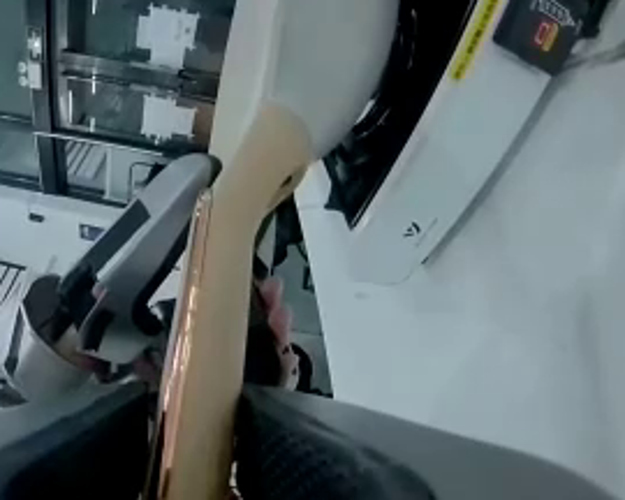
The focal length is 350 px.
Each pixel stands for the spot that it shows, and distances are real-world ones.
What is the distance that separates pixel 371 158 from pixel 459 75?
0.10 m

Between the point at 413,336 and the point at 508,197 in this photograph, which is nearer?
the point at 508,197

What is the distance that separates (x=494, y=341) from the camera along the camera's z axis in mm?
242

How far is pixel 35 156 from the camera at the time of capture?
307.3 cm

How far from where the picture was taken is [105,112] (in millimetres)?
2861

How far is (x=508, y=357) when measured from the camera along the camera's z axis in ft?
0.75

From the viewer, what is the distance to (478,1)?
0.18 metres

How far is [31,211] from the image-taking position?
3.19m

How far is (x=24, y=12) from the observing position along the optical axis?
1.95 m

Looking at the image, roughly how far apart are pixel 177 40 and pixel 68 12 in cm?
103.5

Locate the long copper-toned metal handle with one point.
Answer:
(200, 311)

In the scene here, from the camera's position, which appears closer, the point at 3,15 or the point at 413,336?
the point at 413,336

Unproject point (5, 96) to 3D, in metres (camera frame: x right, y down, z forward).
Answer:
(-3.091, -1.609, 2.455)

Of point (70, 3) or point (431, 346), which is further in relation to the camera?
point (70, 3)

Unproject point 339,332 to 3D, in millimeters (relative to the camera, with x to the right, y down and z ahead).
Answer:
(35, 101, 444)

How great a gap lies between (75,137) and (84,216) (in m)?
0.98

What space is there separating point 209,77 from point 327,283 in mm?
3028

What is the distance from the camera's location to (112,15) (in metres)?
2.23
